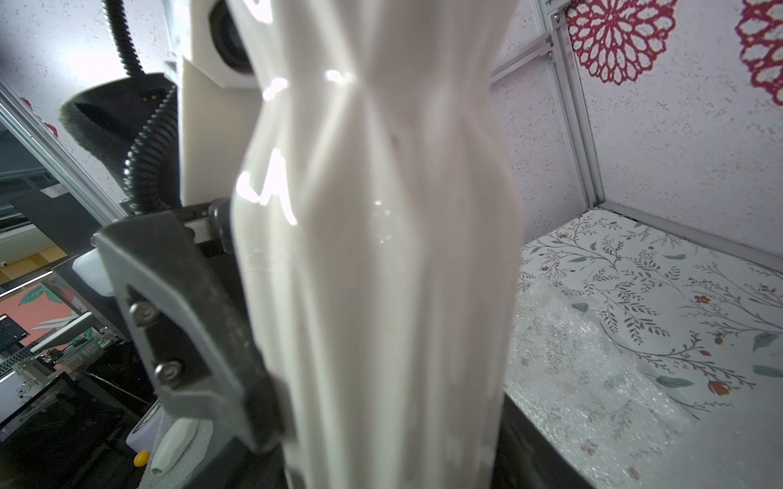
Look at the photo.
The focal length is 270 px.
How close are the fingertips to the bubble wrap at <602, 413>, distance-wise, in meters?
roughly 0.391 m

